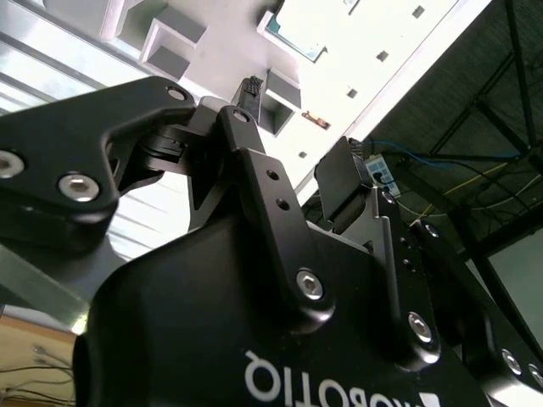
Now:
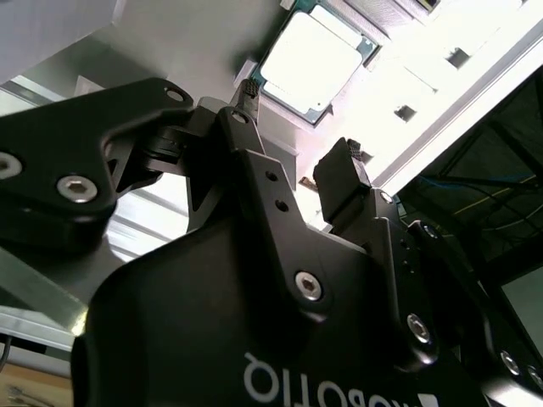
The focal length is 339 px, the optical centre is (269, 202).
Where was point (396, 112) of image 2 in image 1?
[376, 56]
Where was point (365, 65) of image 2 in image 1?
[350, 14]
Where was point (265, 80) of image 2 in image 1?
[279, 25]
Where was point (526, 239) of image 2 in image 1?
[514, 218]
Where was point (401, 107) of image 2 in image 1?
[380, 53]
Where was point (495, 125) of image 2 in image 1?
[482, 106]
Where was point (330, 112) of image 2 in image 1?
[325, 51]
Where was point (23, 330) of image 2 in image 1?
hidden
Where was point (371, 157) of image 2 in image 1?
[357, 92]
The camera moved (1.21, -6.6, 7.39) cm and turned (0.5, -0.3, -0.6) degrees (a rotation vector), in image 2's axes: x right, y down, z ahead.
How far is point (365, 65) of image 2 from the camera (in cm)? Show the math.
Same point in image 1: (350, 14)
Lens distortion: small
With the camera's turn undone = (350, 14) rotated by (-0.5, 0.3, 0.6) degrees = (353, 18)
Shift in y = 18 − 65 = -47 px
Pixels from centre = 18 − 202 = -184 px
Depth = (focal length × move down − pixels from centre × move ahead) / shift = (339 × (-6.6) − (-184) × 7.39) / (-47) = (-2237.4 − (-1359.76)) / (-47) = -877.64 / (-47) = 18.7 cm
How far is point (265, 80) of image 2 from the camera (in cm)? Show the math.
Same point in image 1: (279, 25)
Lens distortion: small
With the camera's turn undone = (279, 25) rotated by (-0.5, 0.3, 0.6) degrees = (283, 29)
Shift in y = 29 − 80 = -51 px
Pixels from centre = 29 − 202 = -173 px
Depth = (focal length × move down − pixels from centre × move ahead) / shift = (339 × (-6.6) − (-173) × 7.39) / (-51) = (-2237.4 − (-1278.47)) / (-51) = -958.93 / (-51) = 18.8 cm
